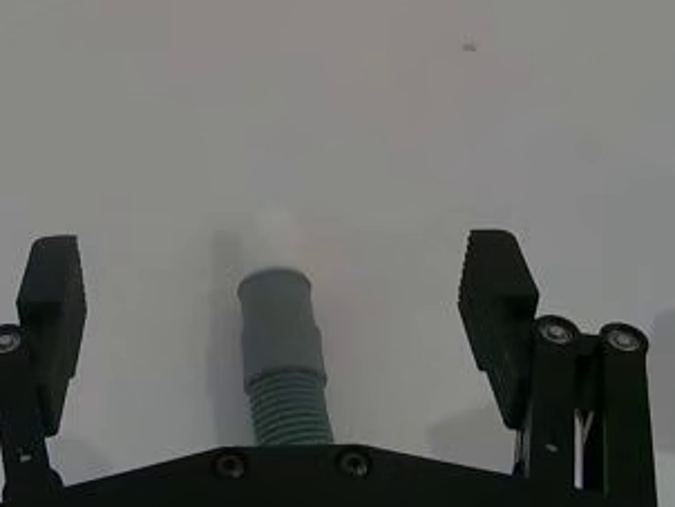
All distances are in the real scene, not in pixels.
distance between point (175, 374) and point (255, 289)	4 centimeters
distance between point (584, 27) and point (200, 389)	23 centimeters
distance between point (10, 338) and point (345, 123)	23 centimeters
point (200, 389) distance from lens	30 centimeters
